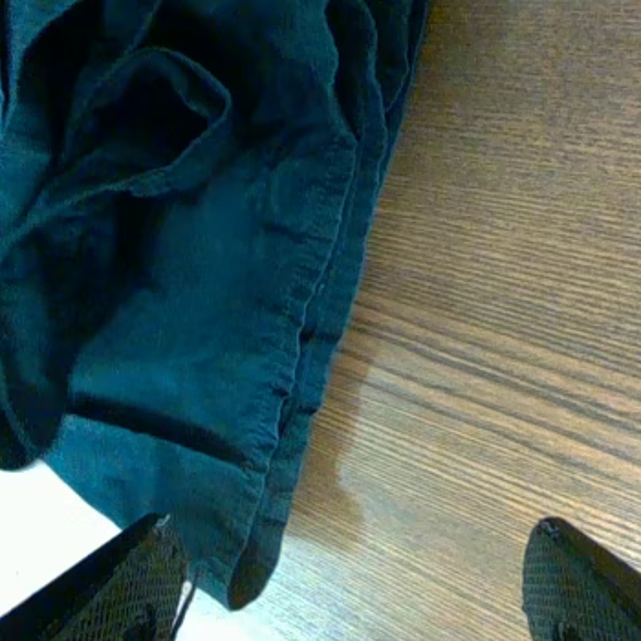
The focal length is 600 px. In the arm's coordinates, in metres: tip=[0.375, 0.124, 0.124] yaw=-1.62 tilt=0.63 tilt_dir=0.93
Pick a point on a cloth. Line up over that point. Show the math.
Cloth: at (97, 336)
Going straight down, the gripper lands at: (549, 397)
Error right in the image ≈ -0.202 m
Error up in the image ≈ 0.012 m
Image right, in the arm's axes = (cos(yaw), sin(yaw)) = (cos(-1.62), sin(-1.62)) = (-0.049, -0.999)
Image up, in the arm's axes = (-sin(yaw), cos(yaw)) = (0.999, -0.049)
Move = error right × image right + error up × image up = -0.202 × (-0.049, -0.999) + 0.012 × (0.999, -0.049) = (0.022, 0.201) m
Target = tip + move = (0.375, 0.124) + (0.022, 0.201) = (0.397, 0.325) m
Length of the move = √(0.022² + 0.201²) = 0.202 m
Lined up before moving (within 0.02 m)? 0.202 ≥ 0.02, so no
